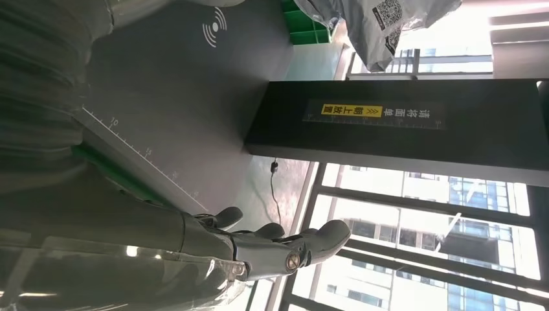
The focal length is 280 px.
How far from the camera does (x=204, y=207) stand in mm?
391

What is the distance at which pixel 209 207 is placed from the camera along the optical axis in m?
0.402
